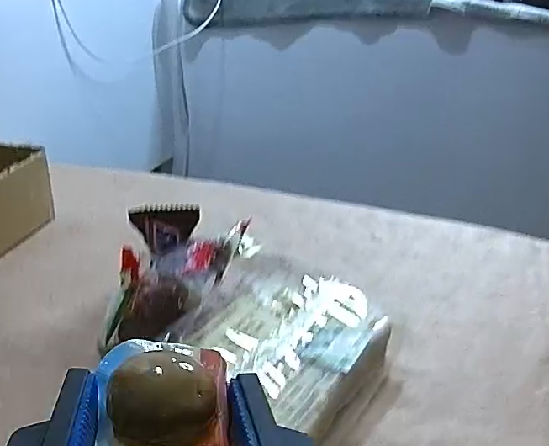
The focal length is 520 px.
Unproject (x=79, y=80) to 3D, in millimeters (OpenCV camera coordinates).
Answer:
(-267, -206, 675)

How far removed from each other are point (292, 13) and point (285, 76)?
0.110 meters

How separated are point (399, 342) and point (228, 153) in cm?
69.5

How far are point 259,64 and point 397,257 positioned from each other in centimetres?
56.9

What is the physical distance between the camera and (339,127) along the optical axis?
0.855m

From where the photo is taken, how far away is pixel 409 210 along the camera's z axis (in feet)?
2.843

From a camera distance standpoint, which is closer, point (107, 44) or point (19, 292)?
point (19, 292)

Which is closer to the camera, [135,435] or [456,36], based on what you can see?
[135,435]

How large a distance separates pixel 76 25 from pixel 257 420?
68.5 cm

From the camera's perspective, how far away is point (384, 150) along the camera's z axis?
843 mm

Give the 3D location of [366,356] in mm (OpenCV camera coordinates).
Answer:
(45, 62, 238)

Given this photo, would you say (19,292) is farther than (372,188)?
No

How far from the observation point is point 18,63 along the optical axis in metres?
0.554

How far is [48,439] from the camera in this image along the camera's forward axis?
81 millimetres

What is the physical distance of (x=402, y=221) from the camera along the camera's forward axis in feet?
1.426

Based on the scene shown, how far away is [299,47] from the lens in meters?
0.824

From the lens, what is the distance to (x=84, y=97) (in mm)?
694
